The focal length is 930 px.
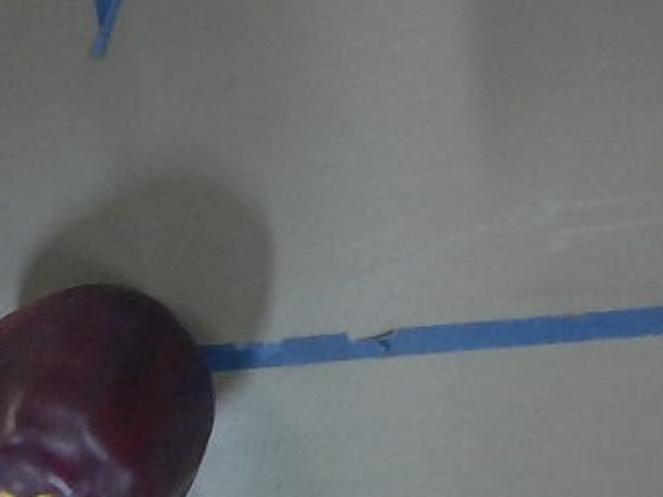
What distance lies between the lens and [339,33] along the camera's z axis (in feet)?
0.866

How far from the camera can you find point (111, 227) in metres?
0.289

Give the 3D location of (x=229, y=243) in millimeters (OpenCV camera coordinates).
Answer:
(-31, -1, 288)

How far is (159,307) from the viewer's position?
0.283m

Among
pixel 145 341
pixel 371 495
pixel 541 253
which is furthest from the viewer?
pixel 371 495

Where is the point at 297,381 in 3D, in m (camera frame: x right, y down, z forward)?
(-0.011, 0.044, 0.303)

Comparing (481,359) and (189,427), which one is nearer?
(189,427)

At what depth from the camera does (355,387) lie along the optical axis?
30.3cm

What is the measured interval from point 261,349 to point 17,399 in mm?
87

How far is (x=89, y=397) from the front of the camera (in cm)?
23.5

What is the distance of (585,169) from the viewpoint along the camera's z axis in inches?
10.76

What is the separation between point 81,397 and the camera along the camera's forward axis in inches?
9.24

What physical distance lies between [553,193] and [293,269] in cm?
8.2

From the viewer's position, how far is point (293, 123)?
0.898 feet

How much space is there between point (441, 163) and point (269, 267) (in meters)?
0.062

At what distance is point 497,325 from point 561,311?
0.020m

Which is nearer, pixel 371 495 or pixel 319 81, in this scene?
pixel 319 81

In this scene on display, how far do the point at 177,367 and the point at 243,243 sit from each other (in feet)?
0.152

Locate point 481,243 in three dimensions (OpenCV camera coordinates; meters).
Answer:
(0.046, -0.001, 0.283)

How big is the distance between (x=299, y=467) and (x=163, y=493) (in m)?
0.079

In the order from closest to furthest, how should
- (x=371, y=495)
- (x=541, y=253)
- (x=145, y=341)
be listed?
(x=145, y=341) → (x=541, y=253) → (x=371, y=495)

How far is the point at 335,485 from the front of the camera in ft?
1.039

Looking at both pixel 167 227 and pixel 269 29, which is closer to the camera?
pixel 269 29
